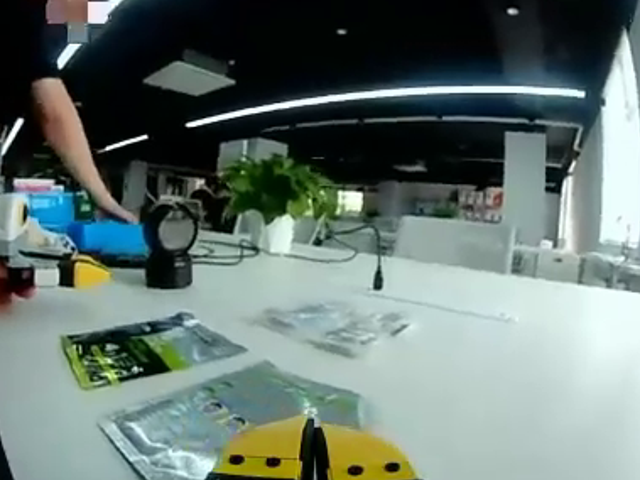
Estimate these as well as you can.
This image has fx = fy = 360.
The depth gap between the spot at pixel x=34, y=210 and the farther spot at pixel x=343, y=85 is 12 feet.
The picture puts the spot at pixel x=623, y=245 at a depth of 6 feet.
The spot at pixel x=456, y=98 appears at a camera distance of 14 feet.
